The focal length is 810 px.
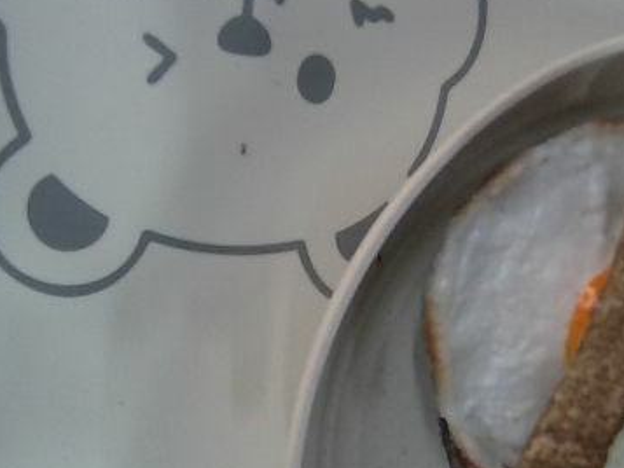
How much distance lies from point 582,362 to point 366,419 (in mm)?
50

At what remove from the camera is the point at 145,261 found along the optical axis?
0.571ft

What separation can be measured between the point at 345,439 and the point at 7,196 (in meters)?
0.092

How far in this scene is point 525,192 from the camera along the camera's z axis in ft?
0.581

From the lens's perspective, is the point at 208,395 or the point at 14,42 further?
the point at 208,395

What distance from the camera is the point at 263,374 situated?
18.6 cm

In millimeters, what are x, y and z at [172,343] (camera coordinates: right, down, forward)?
(-31, 24, 178)

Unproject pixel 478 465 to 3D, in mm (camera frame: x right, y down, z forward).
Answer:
(36, 51, 180)

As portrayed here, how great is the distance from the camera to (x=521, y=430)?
177 mm

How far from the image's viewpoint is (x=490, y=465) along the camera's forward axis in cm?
17.9

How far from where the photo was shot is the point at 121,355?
0.174 m

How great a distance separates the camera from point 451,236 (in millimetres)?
174

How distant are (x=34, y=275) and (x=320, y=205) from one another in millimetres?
65

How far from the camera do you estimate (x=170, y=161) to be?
174 mm

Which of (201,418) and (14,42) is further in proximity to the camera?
(201,418)

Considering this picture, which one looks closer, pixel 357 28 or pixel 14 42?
pixel 14 42

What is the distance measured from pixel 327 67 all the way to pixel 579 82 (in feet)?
0.183

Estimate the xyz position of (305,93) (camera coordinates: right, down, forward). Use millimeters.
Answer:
(-2, -31, 183)

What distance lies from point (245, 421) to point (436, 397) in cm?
4.4

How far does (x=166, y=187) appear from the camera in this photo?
174 millimetres

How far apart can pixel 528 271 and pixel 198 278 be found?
0.071 metres
